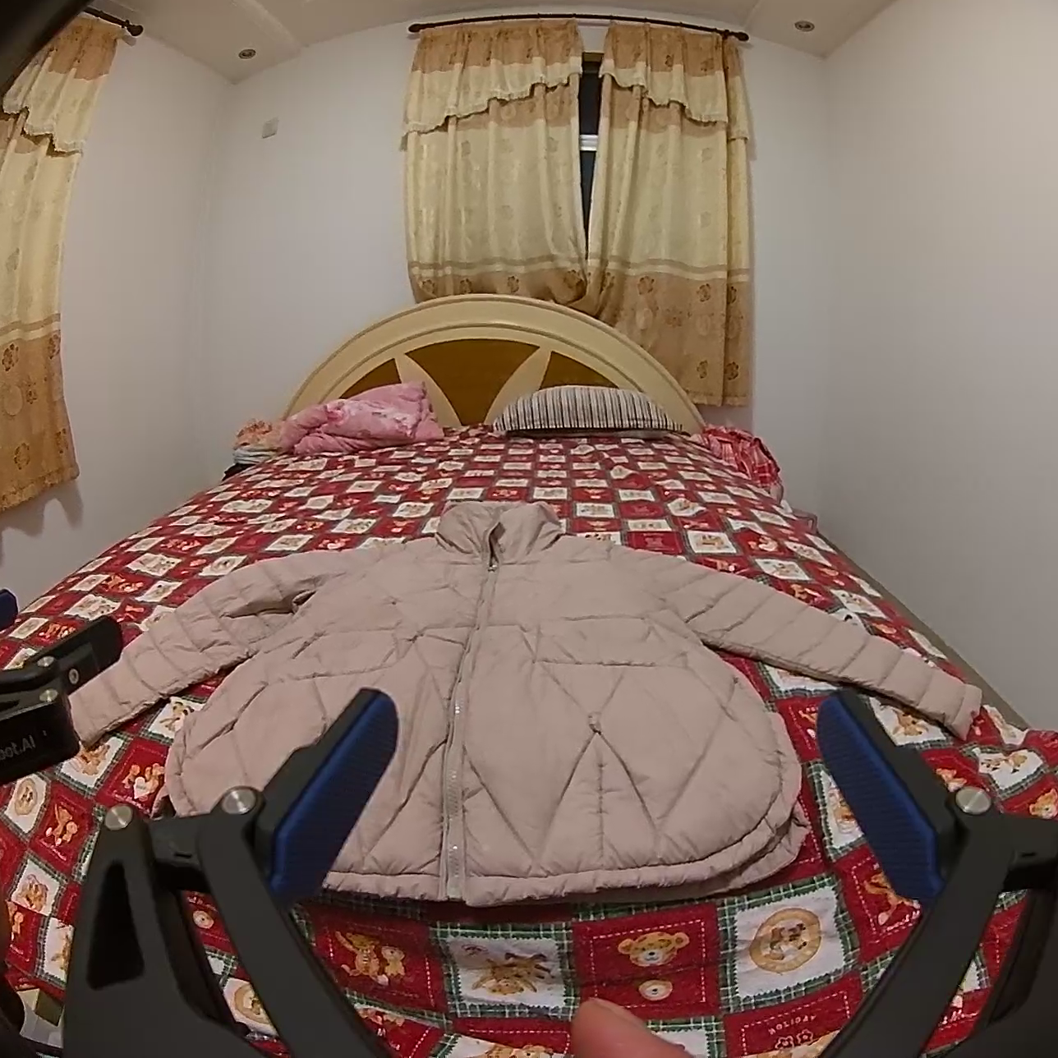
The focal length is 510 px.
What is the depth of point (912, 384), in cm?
146.5
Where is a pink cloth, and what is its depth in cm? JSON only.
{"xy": [396, 414], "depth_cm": 151.9}
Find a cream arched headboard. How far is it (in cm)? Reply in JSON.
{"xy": [478, 351], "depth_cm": 185.0}
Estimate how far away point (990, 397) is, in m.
1.092
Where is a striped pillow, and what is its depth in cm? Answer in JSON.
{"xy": [556, 411], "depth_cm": 162.9}
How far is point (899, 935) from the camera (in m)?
0.172
